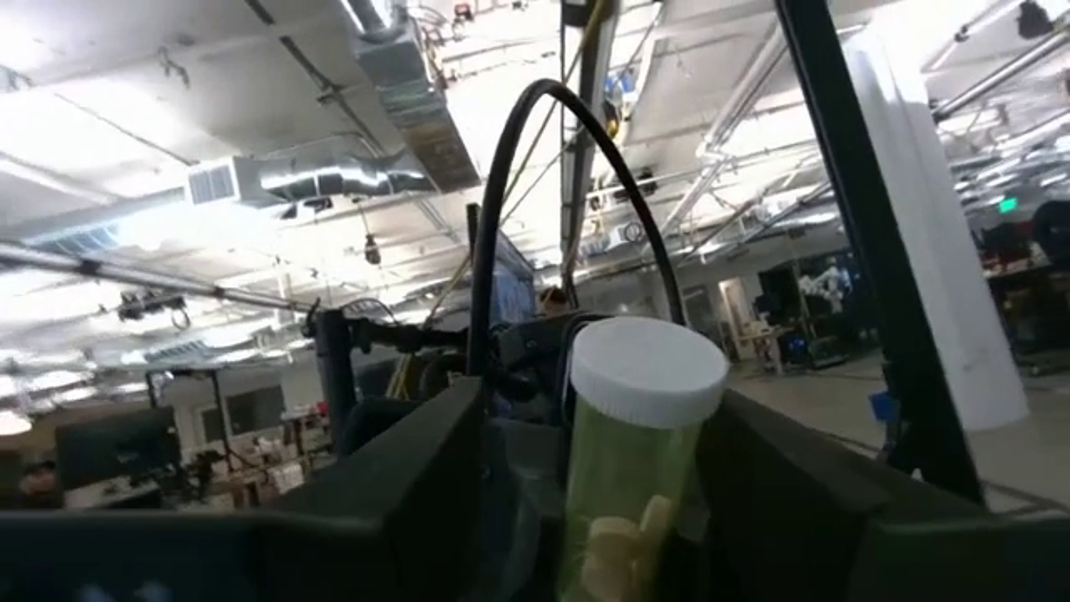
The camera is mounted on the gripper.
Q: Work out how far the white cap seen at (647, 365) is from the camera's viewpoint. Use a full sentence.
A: The z-distance from the camera to the white cap seen at (647, 365) is 0.09 m.
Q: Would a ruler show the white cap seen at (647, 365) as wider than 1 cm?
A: Yes
